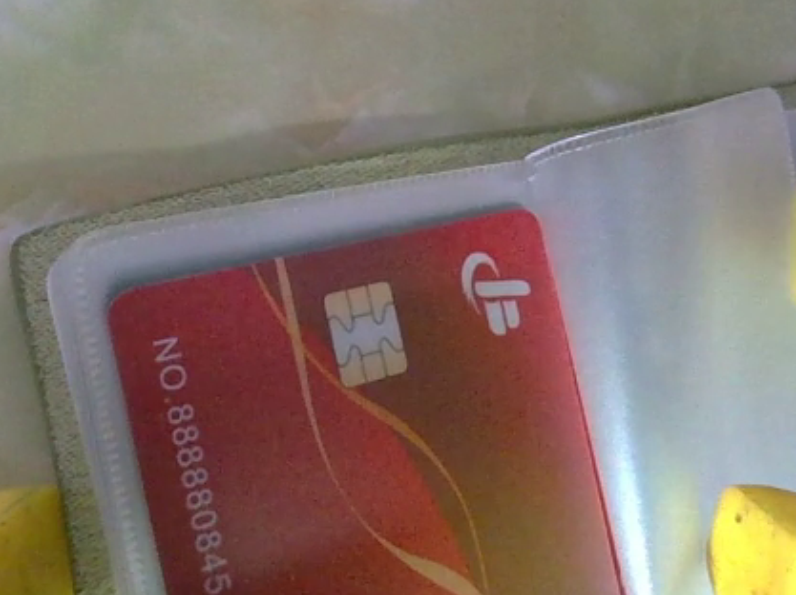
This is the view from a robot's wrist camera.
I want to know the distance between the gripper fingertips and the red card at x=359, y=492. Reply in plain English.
Measured at the fingertips, my distance to the red card at x=359, y=492 is 0.8 cm.
